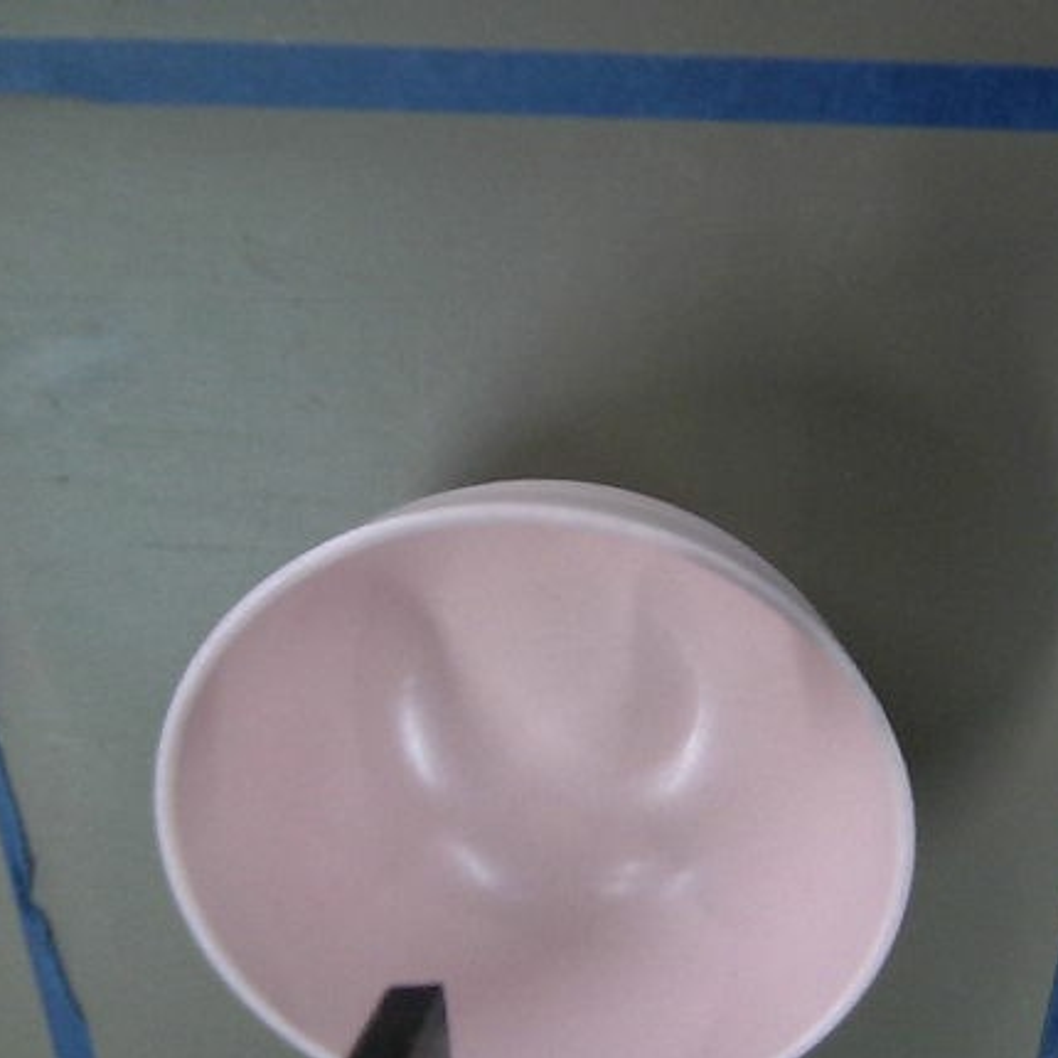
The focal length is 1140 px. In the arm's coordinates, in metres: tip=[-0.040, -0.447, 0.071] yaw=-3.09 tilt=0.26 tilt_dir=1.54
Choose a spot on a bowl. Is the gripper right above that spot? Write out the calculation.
Bowl: pixel (527, 749)
Where the gripper would land: (775, 794)
Offset right in the image ≈ -0.050 m
Offset up in the image ≈ -0.001 m
Image right, in the arm's axes = (cos(yaw), sin(yaw)) = (cos(-3.09), sin(-3.09)) = (-0.999, -0.052)
Image up, in the arm's axes = (-sin(yaw), cos(yaw)) = (0.052, -0.999)
Move = offset right × image right + offset up × image up = -0.050 × (-0.999, -0.052) + (-0.001) × (0.052, -0.999) = (0.050, 0.004) m
Target = tip + move = (-0.040, -0.447) + (0.050, 0.004) = (0.010, -0.443) m
Length of the move = √(0.050² + 0.004²) = 0.050 m
Lined up (within 0.02 m)? 0.050 ≥ 0.02, so no
